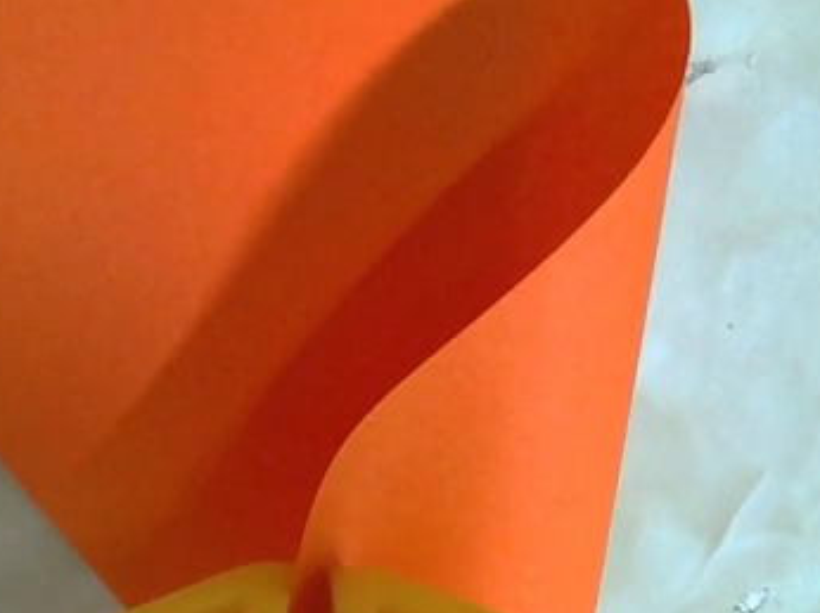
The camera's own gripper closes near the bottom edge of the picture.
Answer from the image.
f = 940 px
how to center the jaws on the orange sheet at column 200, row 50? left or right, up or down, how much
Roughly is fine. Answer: 1 cm left, 5 cm up.
